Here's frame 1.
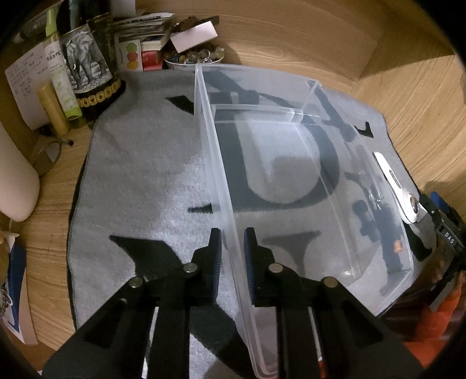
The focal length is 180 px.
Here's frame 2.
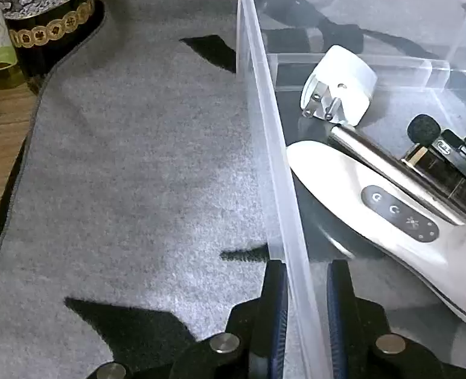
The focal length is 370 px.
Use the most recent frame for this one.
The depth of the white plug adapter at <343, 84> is 19cm.
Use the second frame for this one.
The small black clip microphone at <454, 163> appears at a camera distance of 18cm.
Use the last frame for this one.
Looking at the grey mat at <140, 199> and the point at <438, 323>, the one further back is the grey mat at <140, 199>.
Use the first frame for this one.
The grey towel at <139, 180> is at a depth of 16cm.
